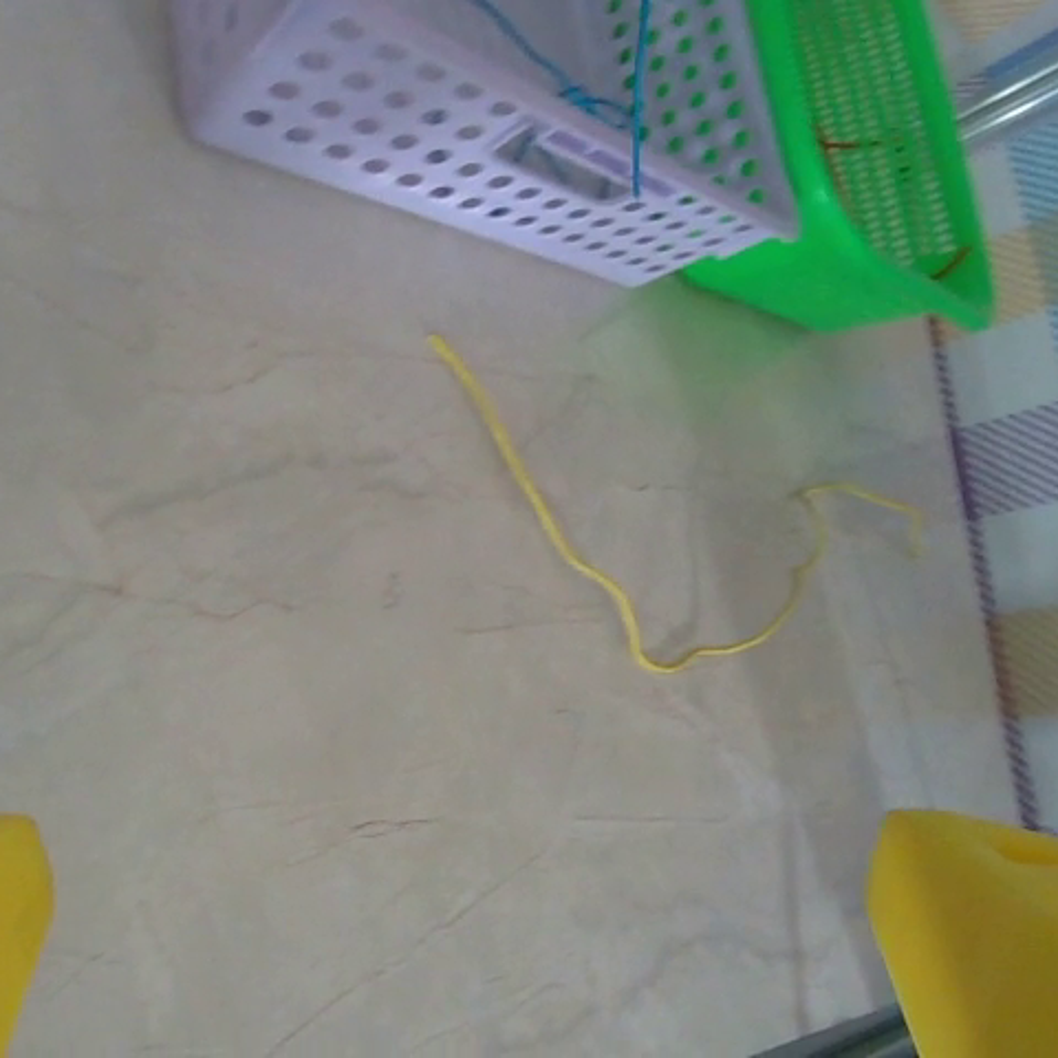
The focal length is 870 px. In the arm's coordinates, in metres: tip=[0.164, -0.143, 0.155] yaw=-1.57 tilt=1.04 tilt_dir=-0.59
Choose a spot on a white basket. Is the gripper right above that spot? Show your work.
White basket: pixel (406, 104)
Going straight down, the gripper lands at: (13, 851)
Error right in the picture ≈ 0.057 m
Error up in the picture ≈ 0.204 m
Picture right, in the arm's axes = (cos(yaw), sin(yaw)) = (cos(-1.57), sin(-1.57)) = (0.001, -1.000)
Picture up, in the arm's axes = (-sin(yaw), cos(yaw)) = (1.000, 0.001)
Move = error right × picture right + error up × picture up = 0.057 × (0.001, -1.000) + 0.204 × (1.000, 0.001) = (0.204, -0.057) m
New position = tip + move = (0.164, -0.143) + (0.204, -0.057) = (0.368, -0.200) m
Distance to move = √(0.204² + (-0.057)²) = 0.212 m
Lined up (within 0.02 m)? 0.212 ≥ 0.02, so no
